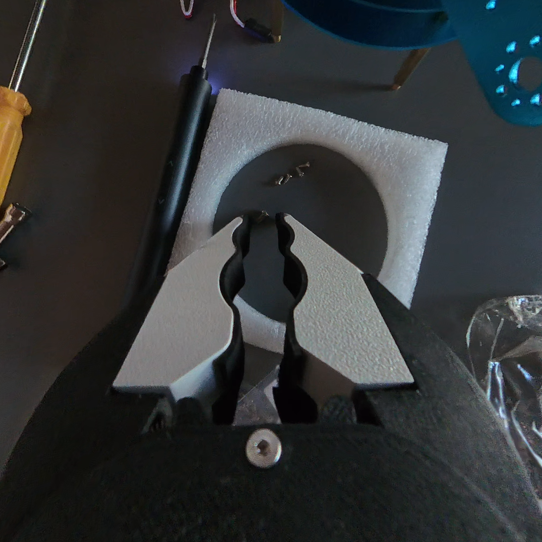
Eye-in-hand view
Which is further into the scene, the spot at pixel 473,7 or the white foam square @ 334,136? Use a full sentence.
For the spot at pixel 473,7 versus the white foam square @ 334,136, the deeper object is the white foam square @ 334,136.

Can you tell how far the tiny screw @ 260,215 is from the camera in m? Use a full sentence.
Along the camera's viewing axis, the tiny screw @ 260,215 is 0.153 m out.

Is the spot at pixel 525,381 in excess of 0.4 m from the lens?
no

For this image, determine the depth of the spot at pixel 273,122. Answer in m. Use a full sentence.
The image puts the spot at pixel 273,122 at a depth of 0.139 m.

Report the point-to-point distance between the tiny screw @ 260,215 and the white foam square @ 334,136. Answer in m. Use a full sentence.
The estimated distance from the white foam square @ 334,136 to the tiny screw @ 260,215 is 0.054 m.

